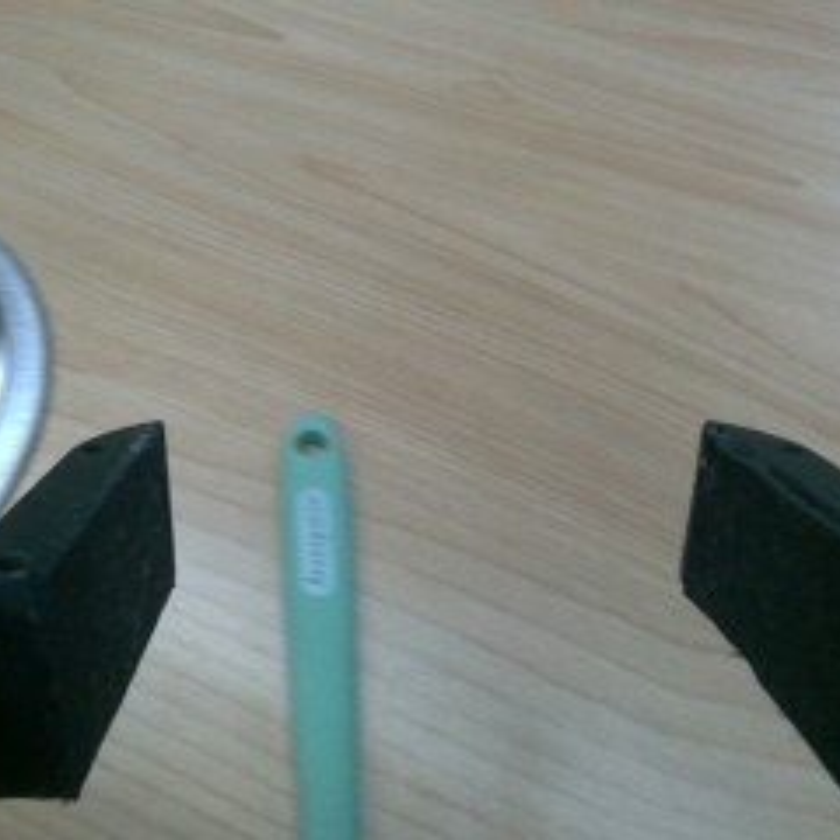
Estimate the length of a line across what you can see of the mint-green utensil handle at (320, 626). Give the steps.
Physical size ≈ 1.4 cm
Opposite edges: (287, 628), (354, 625)
Apparent size = sqrt((354 - 287)^2 + (628 - 625)^2) = 67 px
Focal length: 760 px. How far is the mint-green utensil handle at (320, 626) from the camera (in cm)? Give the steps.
Depth = focal length * physical size / apparent size = 760 * 1.4 / 67 = 15.9 cm
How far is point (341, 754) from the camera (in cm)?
14.7
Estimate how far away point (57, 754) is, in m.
0.068
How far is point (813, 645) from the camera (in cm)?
7.5
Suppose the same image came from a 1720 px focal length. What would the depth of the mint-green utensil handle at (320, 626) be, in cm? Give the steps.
Depth = focal length * physical size / apparent size = 1720 * 1.4 / 67 = 35.9 cm
